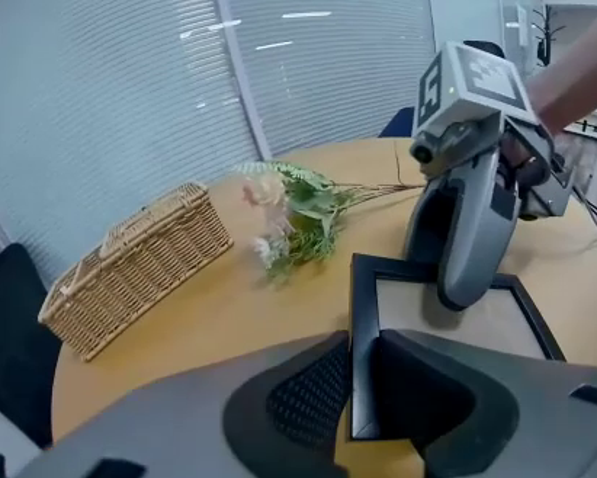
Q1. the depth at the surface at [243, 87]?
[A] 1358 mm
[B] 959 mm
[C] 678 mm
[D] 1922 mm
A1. C

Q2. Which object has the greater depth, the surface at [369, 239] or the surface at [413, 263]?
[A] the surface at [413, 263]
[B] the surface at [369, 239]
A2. B

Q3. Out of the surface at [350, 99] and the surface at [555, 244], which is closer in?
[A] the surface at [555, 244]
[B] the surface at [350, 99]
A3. A

